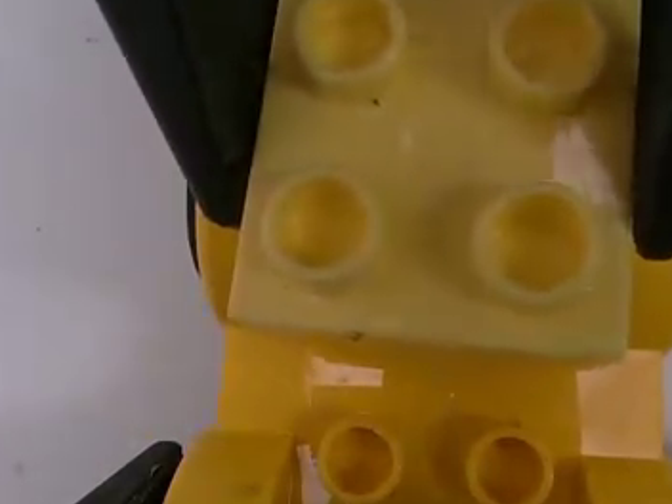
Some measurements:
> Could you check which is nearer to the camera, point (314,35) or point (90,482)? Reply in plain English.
Comparing point (314,35) with point (90,482), the nearer to the camera is point (314,35).
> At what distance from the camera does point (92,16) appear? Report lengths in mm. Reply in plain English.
The estimated depth of point (92,16) from the camera is 125 millimeters.
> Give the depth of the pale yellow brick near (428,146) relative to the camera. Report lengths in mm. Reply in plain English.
The range from the camera to the pale yellow brick near (428,146) is 63 millimeters.
